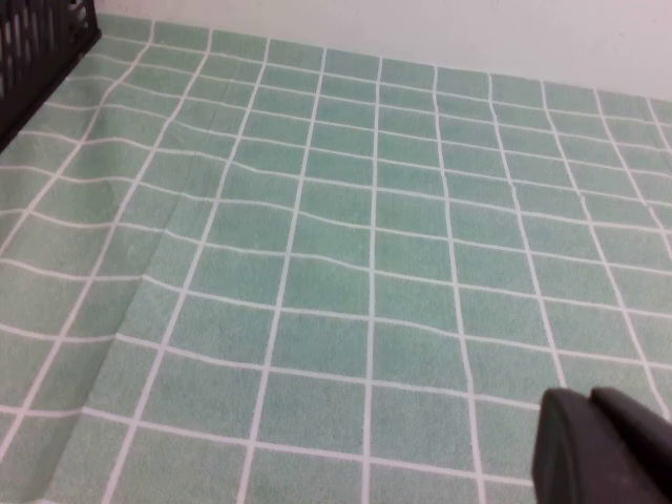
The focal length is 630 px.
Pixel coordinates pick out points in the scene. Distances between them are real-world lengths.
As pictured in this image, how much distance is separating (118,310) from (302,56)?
0.971 ft

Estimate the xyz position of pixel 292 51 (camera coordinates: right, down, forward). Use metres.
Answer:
(-0.028, -0.168, 0.512)

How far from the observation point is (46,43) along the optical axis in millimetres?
411

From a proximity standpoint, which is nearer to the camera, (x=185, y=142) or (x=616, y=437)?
(x=616, y=437)

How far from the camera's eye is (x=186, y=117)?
16.65 inches

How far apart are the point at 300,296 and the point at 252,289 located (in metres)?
0.025

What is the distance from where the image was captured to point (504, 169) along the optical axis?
0.437m

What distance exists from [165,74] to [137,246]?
18.5cm

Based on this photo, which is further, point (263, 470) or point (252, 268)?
point (252, 268)

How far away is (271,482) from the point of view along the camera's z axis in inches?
9.74

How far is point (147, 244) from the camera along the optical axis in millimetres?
329

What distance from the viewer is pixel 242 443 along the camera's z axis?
0.257 m

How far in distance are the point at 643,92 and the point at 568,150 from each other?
13.5 cm

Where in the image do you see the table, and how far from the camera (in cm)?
[347, 242], 35.5 cm

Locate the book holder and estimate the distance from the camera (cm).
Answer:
(37, 47), 40.0 cm

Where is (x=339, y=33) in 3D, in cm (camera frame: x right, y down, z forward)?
(1.0, -18.3, 51.4)

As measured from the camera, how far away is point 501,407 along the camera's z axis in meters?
0.291

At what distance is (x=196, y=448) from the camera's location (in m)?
0.252

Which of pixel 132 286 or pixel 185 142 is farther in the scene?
pixel 185 142
